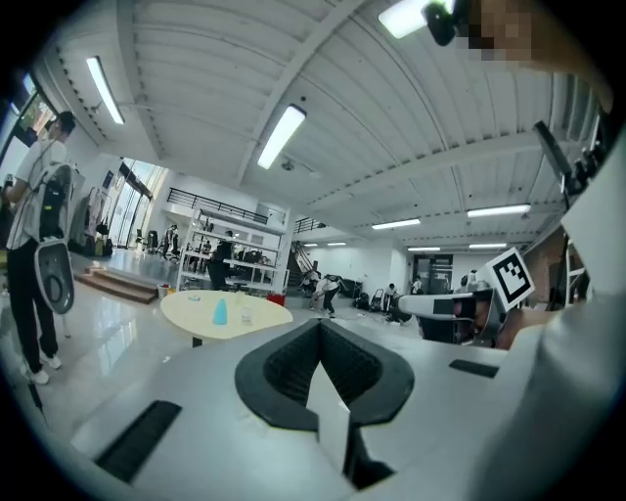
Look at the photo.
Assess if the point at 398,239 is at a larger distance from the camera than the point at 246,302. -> Yep.
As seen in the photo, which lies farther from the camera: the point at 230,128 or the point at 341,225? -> The point at 341,225.
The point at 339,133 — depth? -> Roughly 1.56 metres.
